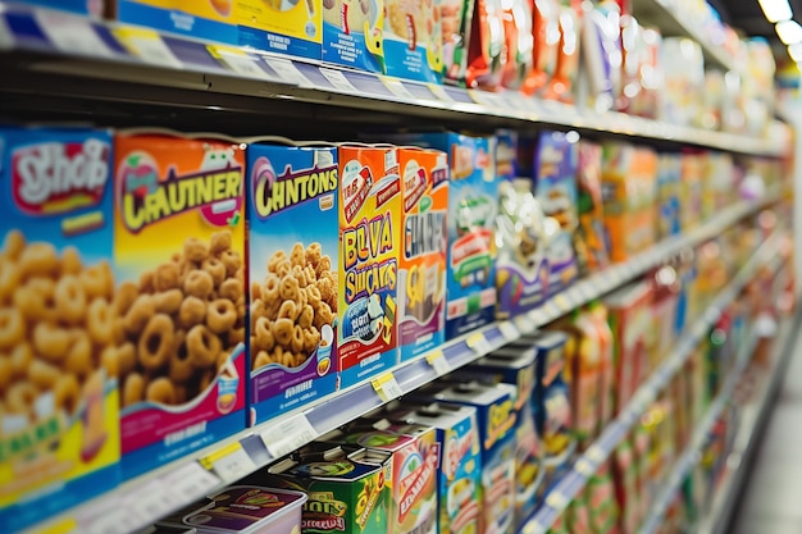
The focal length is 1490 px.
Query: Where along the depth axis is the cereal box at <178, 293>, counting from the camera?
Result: approximately 1.38 m
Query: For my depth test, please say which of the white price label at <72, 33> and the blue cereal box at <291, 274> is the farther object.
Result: the blue cereal box
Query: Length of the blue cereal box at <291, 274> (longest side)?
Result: approximately 0.28 m
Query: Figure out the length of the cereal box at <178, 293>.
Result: approximately 0.30 m
